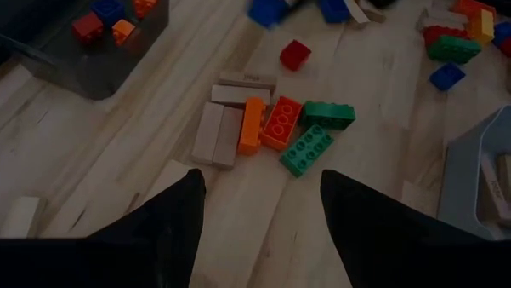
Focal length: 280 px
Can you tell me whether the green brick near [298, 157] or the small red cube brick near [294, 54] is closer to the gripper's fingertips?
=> The green brick.
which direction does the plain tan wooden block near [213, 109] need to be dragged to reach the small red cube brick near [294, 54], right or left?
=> Right.
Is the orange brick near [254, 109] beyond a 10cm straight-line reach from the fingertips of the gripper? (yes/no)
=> Yes.
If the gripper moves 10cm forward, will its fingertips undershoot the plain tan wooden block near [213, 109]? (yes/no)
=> Yes.
